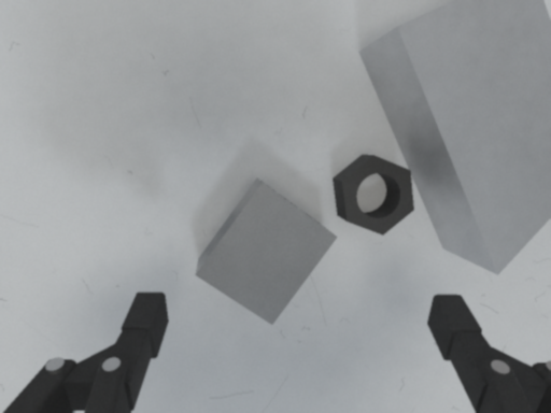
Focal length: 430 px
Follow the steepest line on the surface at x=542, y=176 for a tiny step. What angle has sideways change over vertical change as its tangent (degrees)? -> 65
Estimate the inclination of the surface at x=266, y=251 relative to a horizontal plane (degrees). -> 0
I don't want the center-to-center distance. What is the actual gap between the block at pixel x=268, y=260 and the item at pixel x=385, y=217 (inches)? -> 0.3
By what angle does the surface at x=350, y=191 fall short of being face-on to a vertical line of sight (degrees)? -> 0
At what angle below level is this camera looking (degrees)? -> 79
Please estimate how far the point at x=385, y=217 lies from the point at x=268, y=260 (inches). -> 2.3
